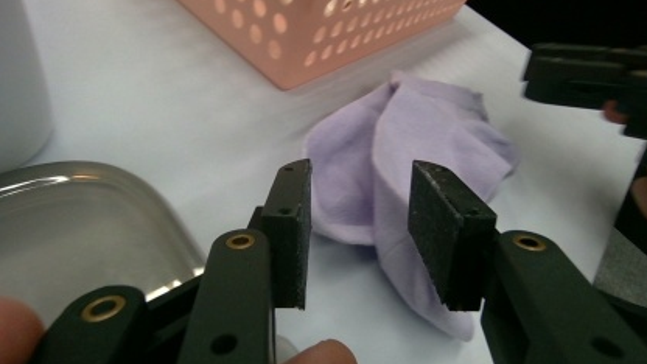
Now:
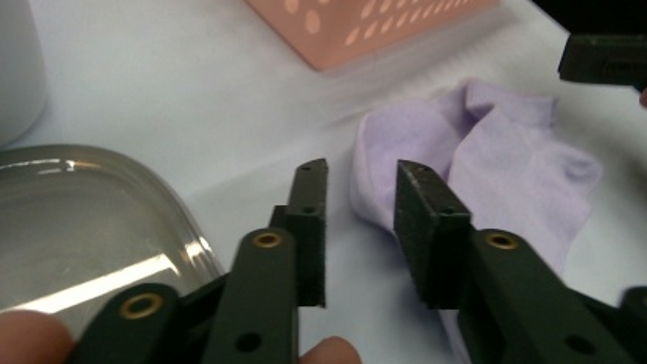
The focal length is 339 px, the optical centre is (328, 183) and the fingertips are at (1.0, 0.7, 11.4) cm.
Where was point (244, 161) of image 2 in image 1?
[225, 171]
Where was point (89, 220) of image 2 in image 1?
[91, 221]
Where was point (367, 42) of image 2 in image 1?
[326, 63]
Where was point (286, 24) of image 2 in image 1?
[253, 52]
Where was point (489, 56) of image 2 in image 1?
[444, 69]
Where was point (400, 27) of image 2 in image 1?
[355, 47]
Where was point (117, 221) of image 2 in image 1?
[117, 227]
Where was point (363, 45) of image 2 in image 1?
[322, 66]
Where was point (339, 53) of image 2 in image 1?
[301, 74]
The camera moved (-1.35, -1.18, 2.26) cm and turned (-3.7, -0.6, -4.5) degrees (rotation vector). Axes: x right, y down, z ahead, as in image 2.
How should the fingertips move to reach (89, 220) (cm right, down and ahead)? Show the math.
Match in image 1: (91, 221)
Lens distortion: small
Without the rotation = (91, 221) rotated by (3.7, 0.6, 4.5) degrees = (96, 180)
Parallax in y = 180 - 220 = -40 px
Pixels from centre = 180 - 183 = -3 px
Depth = (focal length * move down - pixels from centre * move ahead) / parallax = (339 * (-1.18) - (-3) * 2.26) / (-40) = (-400.02 - (-6.78)) / (-40) = -393.24 / (-40) = 9.8 cm
Right of the camera = (x - centre x) * depth / focal length = (89 - 328) * 9.8 / 339 = -6.9 cm
Down from the camera = (y - centre y) * depth / focal length = (220 - 183) * 9.8 / 339 = 1.1 cm
From the fingertips = (right, down, depth) - fingertips = (-6.9, 1.1, 9.8) - (1.0, 0.7, 11.4) = (-7.9, 0.4, -1.6) cm
Between the fingers? no
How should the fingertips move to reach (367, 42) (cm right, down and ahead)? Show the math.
Match in image 1: (326, 63)
Lens distortion: small
Without the rotation = (326, 63) rotated by (3.7, 0.6, 4.5) degrees = (340, 38)
Parallax in x = 340 - 367 = -27 px
Pixels from centre = 340 - 328 = 12 px
Depth = (focal length * move right - pixels from centre * move ahead) / parallax = (339 * (-1.35) - 12 * 2.26) / (-27) = (-457.65 - 27.12) / (-27) = -484.77 / (-27) = 18.0 cm
Right of the camera = (x - centre x) * depth / focal length = (367 - 328) * 18.0 / 339 = 2.1 cm
Down from the camera = (y - centre y) * depth / focal length = (42 - 183) * 18.0 / 339 = -7.5 cm
From the fingertips = (right, down, depth) - fingertips = (2.1, -7.5, 18.0) - (1.0, 0.7, 11.4) = (1.1, -8.2, 6.6) cm
Between the fingers? no
